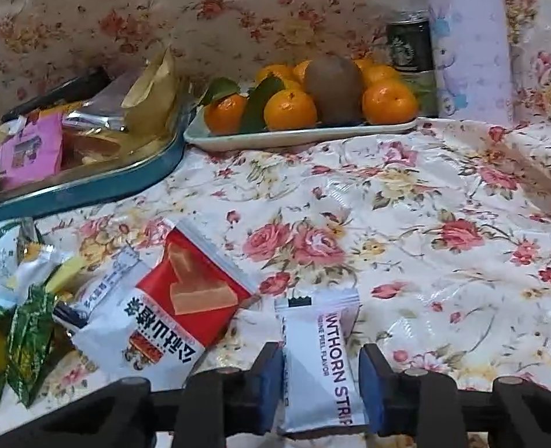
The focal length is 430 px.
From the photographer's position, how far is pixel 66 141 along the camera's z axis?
1.109 ft

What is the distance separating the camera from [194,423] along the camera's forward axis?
71mm

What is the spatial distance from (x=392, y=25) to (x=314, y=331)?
31.3cm

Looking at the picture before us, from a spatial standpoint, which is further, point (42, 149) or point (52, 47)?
point (52, 47)

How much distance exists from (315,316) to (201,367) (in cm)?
6.3

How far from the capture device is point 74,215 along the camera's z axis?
30.9 cm

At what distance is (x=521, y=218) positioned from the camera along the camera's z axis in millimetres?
218

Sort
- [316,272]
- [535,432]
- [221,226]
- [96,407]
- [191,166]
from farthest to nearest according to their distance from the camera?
[191,166], [221,226], [316,272], [96,407], [535,432]

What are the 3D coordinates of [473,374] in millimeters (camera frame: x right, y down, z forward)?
(78, 60, 151)

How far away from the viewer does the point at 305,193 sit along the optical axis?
0.844 feet

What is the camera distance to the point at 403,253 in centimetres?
21.4

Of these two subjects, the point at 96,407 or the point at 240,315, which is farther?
the point at 240,315

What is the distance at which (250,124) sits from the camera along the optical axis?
339mm

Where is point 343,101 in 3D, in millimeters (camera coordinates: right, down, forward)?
(52, -98, 331)

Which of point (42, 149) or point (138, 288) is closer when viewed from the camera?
point (138, 288)

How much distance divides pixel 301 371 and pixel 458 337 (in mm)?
78

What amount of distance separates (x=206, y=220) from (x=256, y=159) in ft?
0.223

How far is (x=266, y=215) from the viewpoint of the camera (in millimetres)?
256

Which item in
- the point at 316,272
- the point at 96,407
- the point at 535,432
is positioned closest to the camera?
the point at 535,432

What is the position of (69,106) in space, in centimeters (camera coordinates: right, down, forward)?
(-20.4, -11.7, 38.1)

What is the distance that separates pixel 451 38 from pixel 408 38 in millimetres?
58

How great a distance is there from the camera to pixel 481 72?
0.289 meters
